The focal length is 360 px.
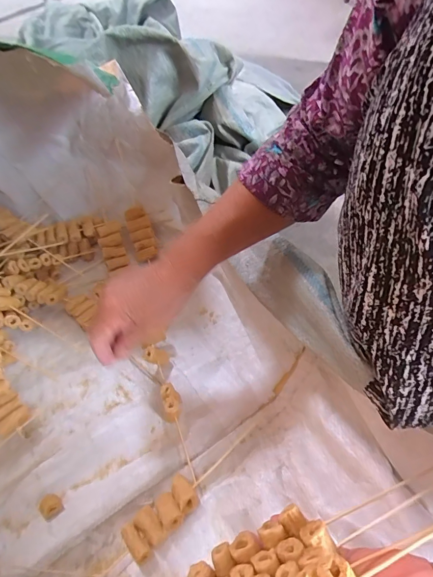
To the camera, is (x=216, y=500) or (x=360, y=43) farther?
(x=216, y=500)

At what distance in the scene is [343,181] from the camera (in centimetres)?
34.2

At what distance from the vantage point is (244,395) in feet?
1.534

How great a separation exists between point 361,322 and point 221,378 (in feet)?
0.973

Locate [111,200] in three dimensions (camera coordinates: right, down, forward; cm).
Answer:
(-20.3, -17.0, 69.6)

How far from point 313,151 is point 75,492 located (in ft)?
1.422

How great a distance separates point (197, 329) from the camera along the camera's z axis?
54.4cm

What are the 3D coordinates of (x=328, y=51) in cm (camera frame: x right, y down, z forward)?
(56.4, -119.9, 181.7)

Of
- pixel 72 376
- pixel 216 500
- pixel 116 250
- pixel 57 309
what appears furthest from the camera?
pixel 116 250

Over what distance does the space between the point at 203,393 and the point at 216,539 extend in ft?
0.538

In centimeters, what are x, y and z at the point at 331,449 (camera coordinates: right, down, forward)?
(12.1, 17.0, 38.0)

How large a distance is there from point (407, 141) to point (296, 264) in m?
0.239

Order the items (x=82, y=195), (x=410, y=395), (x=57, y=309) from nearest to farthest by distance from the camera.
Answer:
(x=410, y=395), (x=57, y=309), (x=82, y=195)

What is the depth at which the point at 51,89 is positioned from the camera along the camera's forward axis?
0.584 meters

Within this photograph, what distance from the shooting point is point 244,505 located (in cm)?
36.4

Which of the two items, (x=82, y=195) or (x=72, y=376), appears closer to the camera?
(x=72, y=376)

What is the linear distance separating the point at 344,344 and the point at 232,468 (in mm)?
208

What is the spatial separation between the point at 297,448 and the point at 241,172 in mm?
301

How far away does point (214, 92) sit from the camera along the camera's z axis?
2.556 ft

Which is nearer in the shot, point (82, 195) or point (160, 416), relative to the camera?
point (160, 416)

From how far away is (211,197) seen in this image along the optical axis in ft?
1.779

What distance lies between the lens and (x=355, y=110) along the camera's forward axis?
26.1cm

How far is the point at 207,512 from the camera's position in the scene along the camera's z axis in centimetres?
37.2
